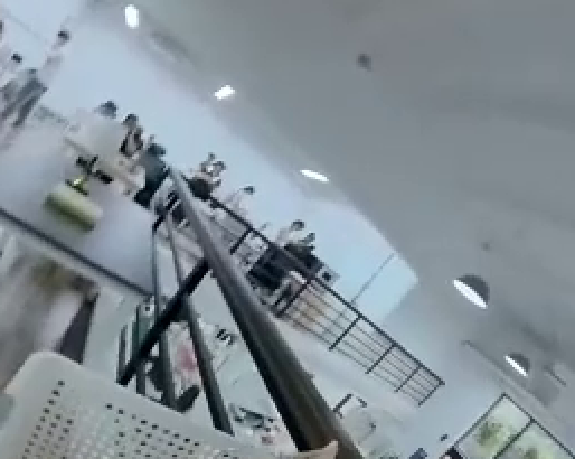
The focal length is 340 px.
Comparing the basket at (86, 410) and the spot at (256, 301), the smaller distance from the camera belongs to the basket at (86, 410).
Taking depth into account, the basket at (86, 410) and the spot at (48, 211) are 108.5 cm apart.
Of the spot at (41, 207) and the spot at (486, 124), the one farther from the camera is the spot at (486, 124).
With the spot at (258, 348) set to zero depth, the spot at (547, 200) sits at 285.2 cm.
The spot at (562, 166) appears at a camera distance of 302.7 cm.
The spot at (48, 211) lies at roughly 112.1 cm from the camera.
